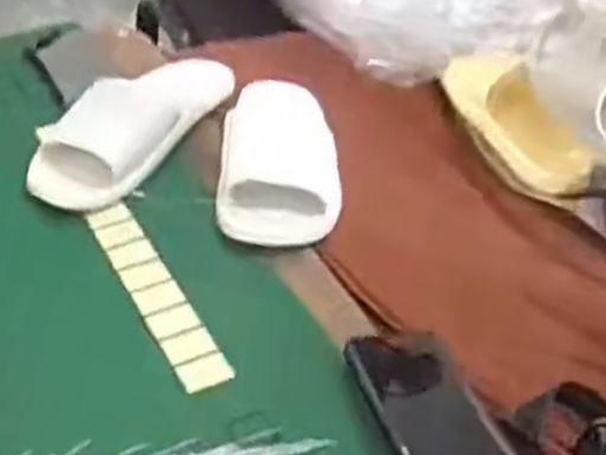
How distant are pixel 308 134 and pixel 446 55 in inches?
11.30

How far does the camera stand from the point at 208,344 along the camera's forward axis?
72.3cm

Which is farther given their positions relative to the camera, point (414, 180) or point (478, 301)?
point (414, 180)

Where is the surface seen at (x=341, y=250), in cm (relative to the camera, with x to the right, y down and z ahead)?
(3.3, 2.0, 82.1)

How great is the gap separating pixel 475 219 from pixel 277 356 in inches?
9.99

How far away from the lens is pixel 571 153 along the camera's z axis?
0.907 meters

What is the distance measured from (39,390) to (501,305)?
1.244ft

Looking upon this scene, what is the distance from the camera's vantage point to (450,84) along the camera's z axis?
1028mm

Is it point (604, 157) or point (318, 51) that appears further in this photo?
point (318, 51)

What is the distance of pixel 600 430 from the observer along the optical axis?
0.658 meters

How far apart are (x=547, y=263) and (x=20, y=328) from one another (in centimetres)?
44.6

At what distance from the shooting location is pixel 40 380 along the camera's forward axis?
730 mm

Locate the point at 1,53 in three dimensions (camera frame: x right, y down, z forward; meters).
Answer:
(-0.351, -0.203, 1.079)

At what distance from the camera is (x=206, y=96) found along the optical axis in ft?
3.205

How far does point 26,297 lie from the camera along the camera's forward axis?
769mm

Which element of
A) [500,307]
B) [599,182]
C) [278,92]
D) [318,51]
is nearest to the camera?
[500,307]

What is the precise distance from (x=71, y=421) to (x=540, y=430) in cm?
34.5

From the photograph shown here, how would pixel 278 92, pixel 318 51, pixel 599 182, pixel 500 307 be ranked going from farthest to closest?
pixel 318 51 > pixel 278 92 > pixel 599 182 > pixel 500 307

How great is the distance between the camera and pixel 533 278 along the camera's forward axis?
804 mm

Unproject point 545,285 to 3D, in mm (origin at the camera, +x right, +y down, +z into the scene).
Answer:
(201, 49, 796)

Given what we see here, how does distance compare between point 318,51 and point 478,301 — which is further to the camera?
point 318,51

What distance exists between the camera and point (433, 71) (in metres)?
1.068

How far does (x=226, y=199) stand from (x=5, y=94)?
0.327 m
